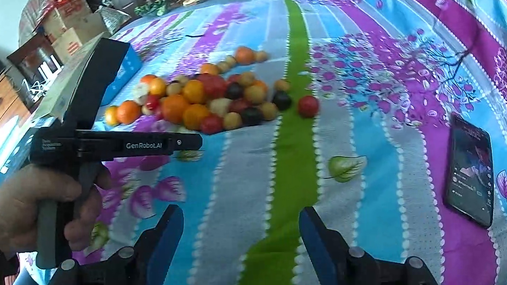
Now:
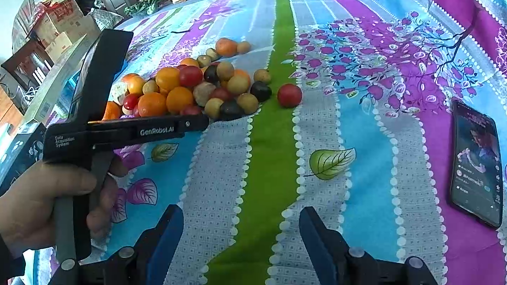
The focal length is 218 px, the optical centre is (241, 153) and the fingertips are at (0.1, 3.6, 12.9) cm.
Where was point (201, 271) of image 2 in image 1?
[238, 260]
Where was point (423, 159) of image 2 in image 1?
[424, 166]
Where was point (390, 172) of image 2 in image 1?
[397, 176]
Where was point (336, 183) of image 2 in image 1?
[351, 185]
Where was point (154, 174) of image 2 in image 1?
[181, 172]
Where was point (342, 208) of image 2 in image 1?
[358, 205]
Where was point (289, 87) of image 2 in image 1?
[309, 99]
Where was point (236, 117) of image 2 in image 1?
[258, 124]
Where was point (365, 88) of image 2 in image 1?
[375, 103]
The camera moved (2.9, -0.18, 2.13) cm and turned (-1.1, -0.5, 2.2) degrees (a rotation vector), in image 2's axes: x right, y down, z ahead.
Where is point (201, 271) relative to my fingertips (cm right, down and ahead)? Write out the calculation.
Match in image 1: (238, 260)
Lens distortion: too large to triangulate
Estimated depth ~ 14.0 cm
Right of the camera ~ -2.9 cm
Down from the camera ~ 8.6 cm
From the fingertips = (right, down, depth) - fingertips = (-2.9, 8.6, 14.0) - (0.1, 3.6, 12.9) = (-3.0, 5.0, 1.1) cm
Between the fingers? no
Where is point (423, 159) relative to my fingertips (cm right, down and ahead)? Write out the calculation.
Match in image 1: (424, 166)
Lens distortion: too large to triangulate
Estimated depth ~ 14.7 cm
Right of the camera ~ 16.6 cm
Down from the camera ~ 0.5 cm
From the fingertips = (right, down, depth) - fingertips = (16.6, 0.5, 14.7) - (0.1, 3.6, 12.9) = (16.5, -3.1, 1.8) cm
Between the fingers? no
